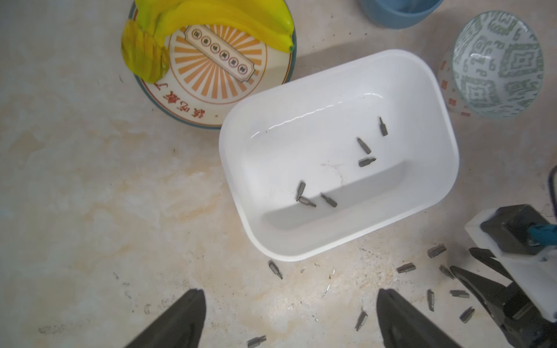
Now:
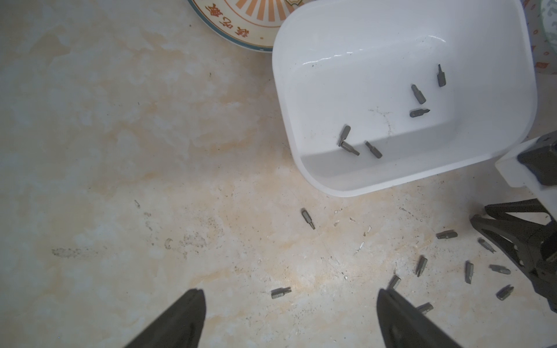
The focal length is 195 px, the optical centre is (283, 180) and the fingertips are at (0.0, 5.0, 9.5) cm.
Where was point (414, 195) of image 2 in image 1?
[372, 236]
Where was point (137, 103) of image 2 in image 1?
[109, 184]
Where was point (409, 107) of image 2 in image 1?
[357, 157]
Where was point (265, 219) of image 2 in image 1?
[236, 275]
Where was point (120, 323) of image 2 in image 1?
out of view
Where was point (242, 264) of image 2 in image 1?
[218, 320]
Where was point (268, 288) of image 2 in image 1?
[244, 339]
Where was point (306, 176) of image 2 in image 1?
[257, 246]
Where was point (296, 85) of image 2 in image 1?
[252, 151]
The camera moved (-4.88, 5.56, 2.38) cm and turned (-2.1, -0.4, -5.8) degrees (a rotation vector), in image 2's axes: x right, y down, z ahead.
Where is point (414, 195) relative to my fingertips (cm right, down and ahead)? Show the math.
In image 1: (372, 236)
Lens distortion: small
With the camera's turn undone = (372, 236) rotated by (2.1, 0.4, 5.8) degrees = (367, 237)
Shift in x = 367 - 414 = -47 px
Pixels from centre = 367 - 283 = 84 px
Depth = (focal length * move right - pixels from centre * move ahead) / shift = (195 * (-4.88) - 84 * 2.38) / (-47) = (-951.6 - 199.92) / (-47) = -1151.52 / (-47) = 24.5 cm
Right of the camera ≈ 16.4 cm
Down from the camera ≈ 1.7 cm
From the fingertips = (right, down, depth) - fingertips = (16.4, 1.7, 24.5) - (0.0, 5.0, 9.5) = (16.4, -3.3, 15.0) cm
If I closed now, would that point be between the fingertips? no
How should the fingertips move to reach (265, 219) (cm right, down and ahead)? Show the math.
In image 1: (236, 275)
Lens distortion: small, but non-square pixels can throw off triangulation
Depth by eye ≈ 23.5 cm
Right of the camera ≈ -2.1 cm
Down from the camera ≈ 4.4 cm
From the fingertips = (right, down, depth) - fingertips = (-2.1, 4.4, 23.5) - (0.0, 5.0, 9.5) = (-2.1, -0.6, 14.0) cm
If I closed now, would that point be between the fingertips? no
